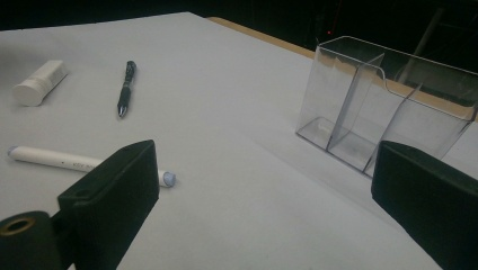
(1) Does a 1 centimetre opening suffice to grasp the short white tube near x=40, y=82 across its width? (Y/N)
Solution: N
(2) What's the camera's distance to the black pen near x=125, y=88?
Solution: Looks like 31.1 centimetres.
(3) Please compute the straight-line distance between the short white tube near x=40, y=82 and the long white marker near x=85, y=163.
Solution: That's roughly 15.5 centimetres.
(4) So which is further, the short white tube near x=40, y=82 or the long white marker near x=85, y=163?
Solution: That's the short white tube.
